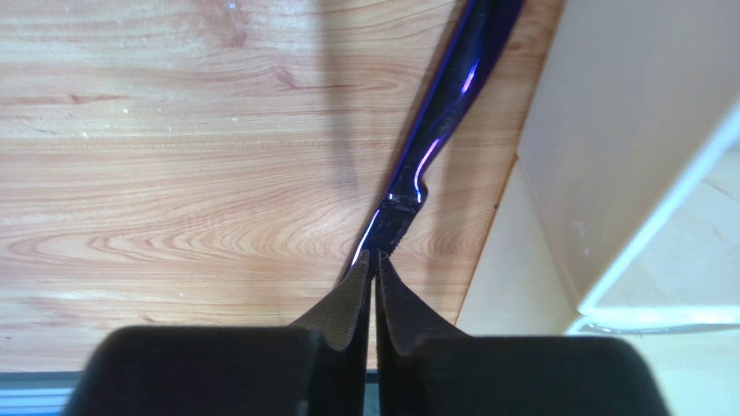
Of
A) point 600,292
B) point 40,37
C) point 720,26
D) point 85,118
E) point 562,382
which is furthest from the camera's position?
point 85,118

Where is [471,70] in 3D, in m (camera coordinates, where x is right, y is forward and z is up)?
(0.032, 0.123, 0.047)

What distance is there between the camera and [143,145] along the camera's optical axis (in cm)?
14.8

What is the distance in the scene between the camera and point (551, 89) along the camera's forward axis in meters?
0.117

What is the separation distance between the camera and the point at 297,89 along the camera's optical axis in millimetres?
131

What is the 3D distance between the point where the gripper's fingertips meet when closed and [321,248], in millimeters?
55

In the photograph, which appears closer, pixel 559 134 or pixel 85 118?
pixel 559 134

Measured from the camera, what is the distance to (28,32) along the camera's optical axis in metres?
0.116

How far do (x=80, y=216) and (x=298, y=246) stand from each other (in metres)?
0.104

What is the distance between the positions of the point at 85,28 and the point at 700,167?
0.162 metres

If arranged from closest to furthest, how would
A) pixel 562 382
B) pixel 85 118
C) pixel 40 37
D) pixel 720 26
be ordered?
pixel 562 382 → pixel 720 26 → pixel 40 37 → pixel 85 118

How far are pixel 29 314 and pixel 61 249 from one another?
9.2 centimetres

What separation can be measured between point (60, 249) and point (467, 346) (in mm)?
238

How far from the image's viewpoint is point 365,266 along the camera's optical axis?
0.397 ft

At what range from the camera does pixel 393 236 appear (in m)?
0.184

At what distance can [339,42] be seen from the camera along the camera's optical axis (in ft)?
0.392

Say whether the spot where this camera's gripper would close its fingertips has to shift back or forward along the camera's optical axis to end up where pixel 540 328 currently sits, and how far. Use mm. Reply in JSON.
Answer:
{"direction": "back", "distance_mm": 30}

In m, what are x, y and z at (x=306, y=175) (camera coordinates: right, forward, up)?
(-0.029, 0.160, 0.015)

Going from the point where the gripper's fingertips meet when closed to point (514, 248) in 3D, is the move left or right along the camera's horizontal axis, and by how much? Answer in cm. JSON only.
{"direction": "right", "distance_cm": 5.5}

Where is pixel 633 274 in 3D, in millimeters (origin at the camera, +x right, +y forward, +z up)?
(70, 101, -17)

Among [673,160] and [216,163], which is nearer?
[673,160]

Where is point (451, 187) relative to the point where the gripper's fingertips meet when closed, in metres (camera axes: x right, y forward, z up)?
(0.034, 0.016, 0.030)

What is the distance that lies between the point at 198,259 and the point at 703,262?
0.213 m

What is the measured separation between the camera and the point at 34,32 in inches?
4.57

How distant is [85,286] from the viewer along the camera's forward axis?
0.722 feet

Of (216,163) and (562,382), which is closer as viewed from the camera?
(562,382)

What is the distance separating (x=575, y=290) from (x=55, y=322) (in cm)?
31.5
